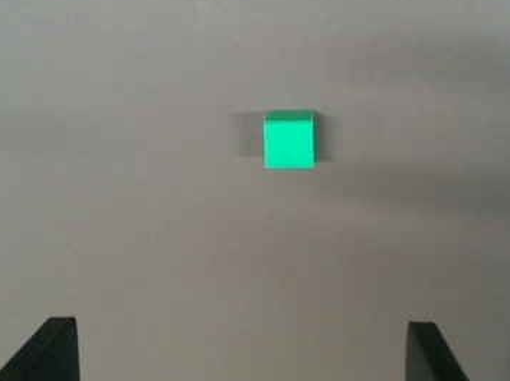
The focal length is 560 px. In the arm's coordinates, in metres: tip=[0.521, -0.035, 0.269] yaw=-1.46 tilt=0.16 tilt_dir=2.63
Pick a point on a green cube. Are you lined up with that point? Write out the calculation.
Green cube: at (288, 128)
Spot straight below the gripper: (293, 163)
Error right in the picture ≈ -0.003 m
Error up in the picture ≈ 0.026 m
Picture right, in the arm's axes = (cos(yaw), sin(yaw)) = (cos(-1.46), sin(-1.46)) = (0.111, -0.994)
Picture up, in the arm's axes = (-sin(yaw), cos(yaw)) = (0.994, 0.111)
Move = error right * picture right + error up * picture up = -0.003 * (0.111, -0.994) + 0.026 * (0.994, 0.111) = (0.026, 0.006) m
Target = tip + move = (0.521, -0.035) + (0.026, 0.006) = (0.547, -0.029) m
Length of the move = sqrt(0.026^2 + 0.006^2) = 0.027 m
Lined up (within 0.02 m)? 0.027 >= 0.02, so no
